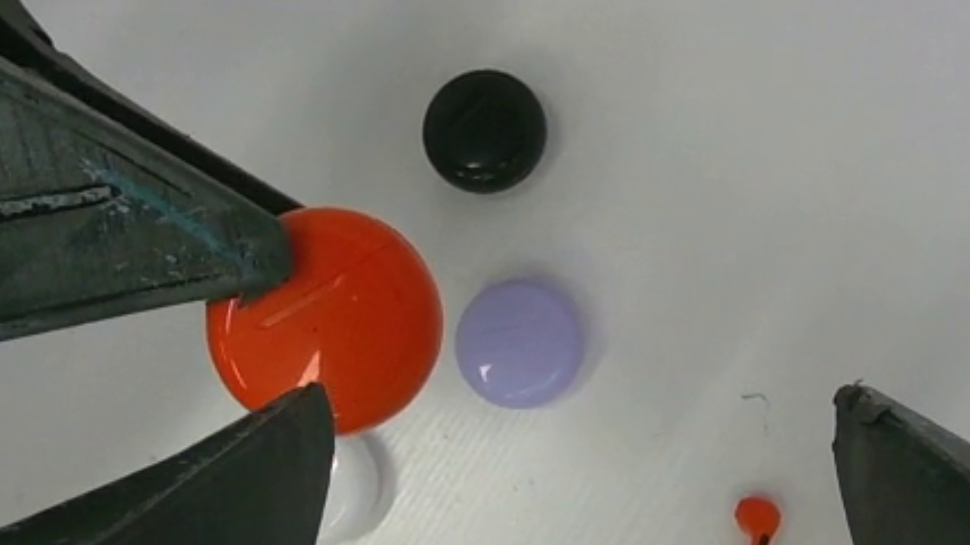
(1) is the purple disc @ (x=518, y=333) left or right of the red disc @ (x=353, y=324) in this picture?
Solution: Right.
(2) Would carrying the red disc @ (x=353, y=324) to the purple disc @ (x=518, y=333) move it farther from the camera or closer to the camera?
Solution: Farther.
